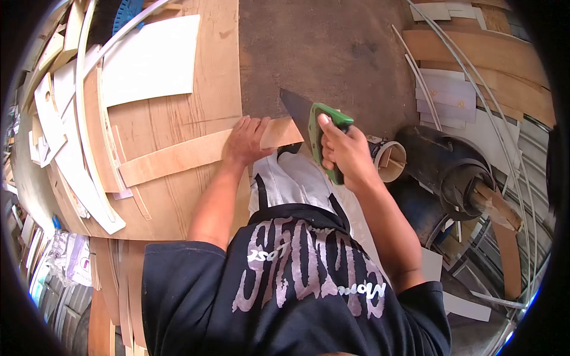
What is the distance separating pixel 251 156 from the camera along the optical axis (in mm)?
482

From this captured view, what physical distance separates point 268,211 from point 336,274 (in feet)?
0.855

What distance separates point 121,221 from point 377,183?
2.710ft

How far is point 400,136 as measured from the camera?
1.493m

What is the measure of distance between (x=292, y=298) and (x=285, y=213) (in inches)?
11.24

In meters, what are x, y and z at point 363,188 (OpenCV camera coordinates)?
(0.123, 0.026, 0.259)

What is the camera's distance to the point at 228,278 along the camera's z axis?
220 mm

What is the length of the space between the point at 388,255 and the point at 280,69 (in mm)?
1216

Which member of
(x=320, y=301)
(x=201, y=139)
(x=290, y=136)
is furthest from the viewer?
(x=290, y=136)

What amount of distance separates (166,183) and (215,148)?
22.1 centimetres

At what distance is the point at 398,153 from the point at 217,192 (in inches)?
49.00

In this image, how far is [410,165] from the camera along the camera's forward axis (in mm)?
1367

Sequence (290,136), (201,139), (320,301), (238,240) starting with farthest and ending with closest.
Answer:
(290,136), (201,139), (238,240), (320,301)

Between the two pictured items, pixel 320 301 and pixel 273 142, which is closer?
pixel 320 301

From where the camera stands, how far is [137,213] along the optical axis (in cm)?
52.4

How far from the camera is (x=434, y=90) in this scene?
3.749 ft

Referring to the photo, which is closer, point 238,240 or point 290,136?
point 238,240

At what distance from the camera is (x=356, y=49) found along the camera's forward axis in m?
1.130

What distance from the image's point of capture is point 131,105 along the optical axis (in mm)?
397

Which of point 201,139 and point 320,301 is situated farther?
point 201,139

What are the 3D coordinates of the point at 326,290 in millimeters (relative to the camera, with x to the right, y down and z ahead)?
(51, 140, 177)

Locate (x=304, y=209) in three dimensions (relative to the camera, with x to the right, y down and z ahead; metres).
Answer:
(0.059, 0.103, 0.484)

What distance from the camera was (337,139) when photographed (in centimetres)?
26.9
